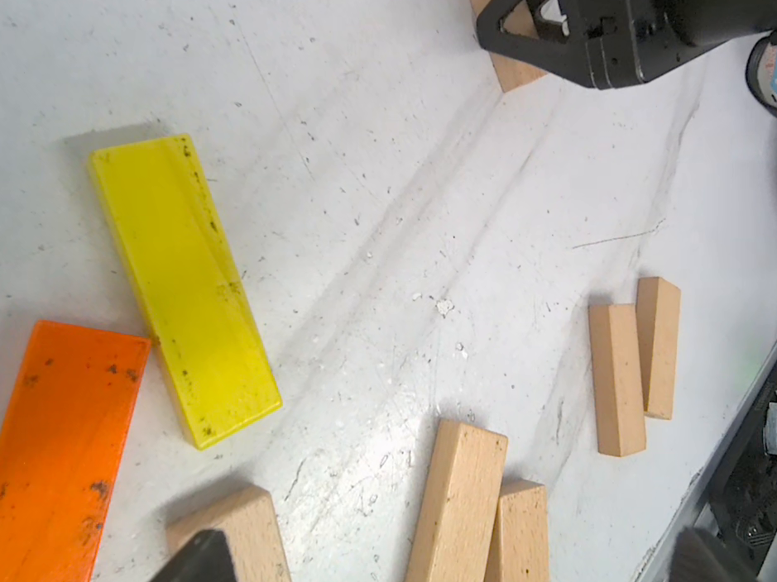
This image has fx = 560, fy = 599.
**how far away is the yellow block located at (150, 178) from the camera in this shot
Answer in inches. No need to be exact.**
7 inches or so.

